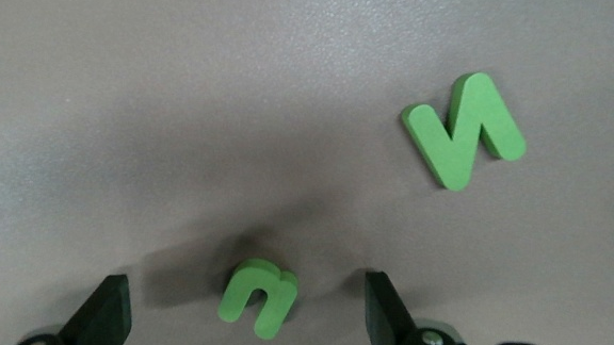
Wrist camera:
Teleop question: on the wrist feed, do I drive up or down to aim at the small green letter @ (255,274)?
Answer:
up
